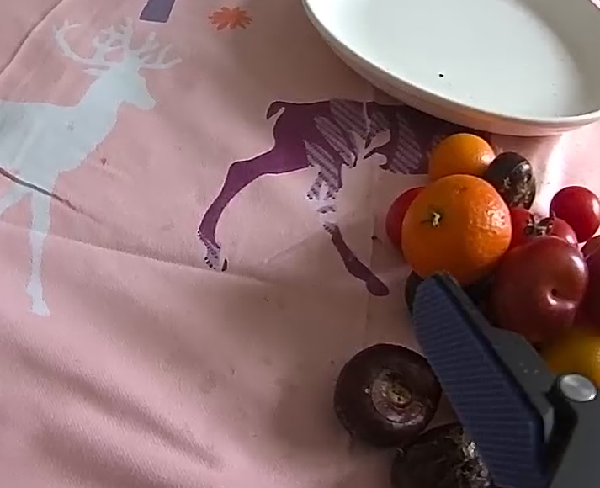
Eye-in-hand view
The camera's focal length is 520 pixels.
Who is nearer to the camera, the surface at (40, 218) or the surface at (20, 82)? surface at (40, 218)
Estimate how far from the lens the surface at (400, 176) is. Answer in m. 0.280
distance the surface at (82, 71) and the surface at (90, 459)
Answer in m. 0.252
